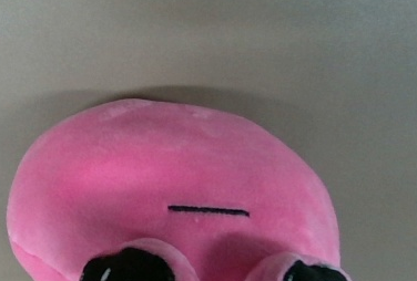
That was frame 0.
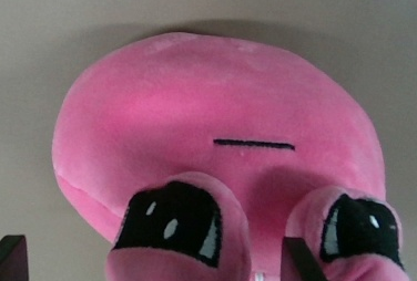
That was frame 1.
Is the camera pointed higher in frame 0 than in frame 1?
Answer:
Yes.
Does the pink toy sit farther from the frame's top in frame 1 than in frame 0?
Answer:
No.
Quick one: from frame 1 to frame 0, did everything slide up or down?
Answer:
Down.
